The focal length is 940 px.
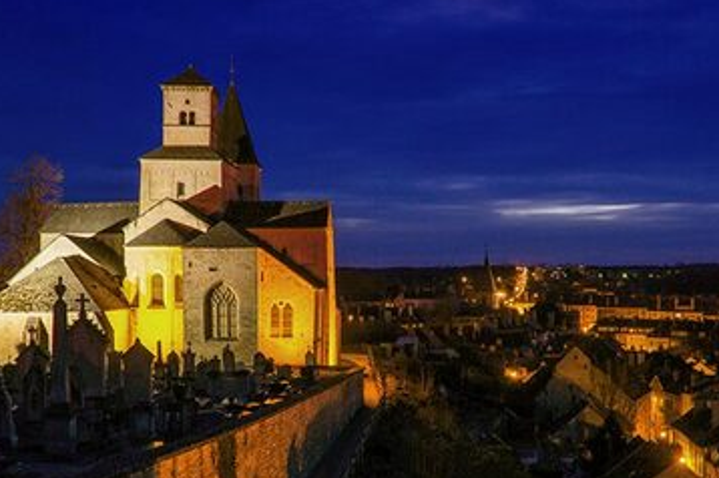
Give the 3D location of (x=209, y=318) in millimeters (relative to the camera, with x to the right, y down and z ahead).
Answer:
(-5844, 3107, 36812)

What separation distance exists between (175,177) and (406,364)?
45.5 feet

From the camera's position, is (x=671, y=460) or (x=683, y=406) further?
(x=683, y=406)

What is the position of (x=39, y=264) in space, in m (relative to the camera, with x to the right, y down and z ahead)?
(-13.35, 1.06, 39.44)

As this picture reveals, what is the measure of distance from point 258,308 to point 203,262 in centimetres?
277

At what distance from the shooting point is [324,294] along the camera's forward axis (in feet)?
131

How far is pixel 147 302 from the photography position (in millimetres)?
38108

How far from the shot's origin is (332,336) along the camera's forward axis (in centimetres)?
4269

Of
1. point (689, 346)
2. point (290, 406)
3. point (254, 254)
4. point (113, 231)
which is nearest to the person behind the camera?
point (290, 406)

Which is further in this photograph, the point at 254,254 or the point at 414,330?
the point at 414,330

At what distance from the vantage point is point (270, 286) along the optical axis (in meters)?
37.5

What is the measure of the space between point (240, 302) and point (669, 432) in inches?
723

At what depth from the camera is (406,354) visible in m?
53.6

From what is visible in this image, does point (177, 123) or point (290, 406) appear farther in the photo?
point (177, 123)

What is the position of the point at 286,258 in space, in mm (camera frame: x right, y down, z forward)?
(-3120, 826, 40255)

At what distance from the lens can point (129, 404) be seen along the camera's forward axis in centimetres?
1825

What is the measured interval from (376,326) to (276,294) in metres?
38.1

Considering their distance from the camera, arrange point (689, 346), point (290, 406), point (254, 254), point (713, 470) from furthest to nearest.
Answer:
point (689, 346) → point (254, 254) → point (713, 470) → point (290, 406)

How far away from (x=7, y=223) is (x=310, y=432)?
3627 centimetres

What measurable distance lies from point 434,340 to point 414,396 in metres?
29.1

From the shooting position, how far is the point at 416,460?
79.6 feet

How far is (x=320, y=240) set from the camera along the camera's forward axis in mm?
42987

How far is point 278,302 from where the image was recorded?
37711 mm
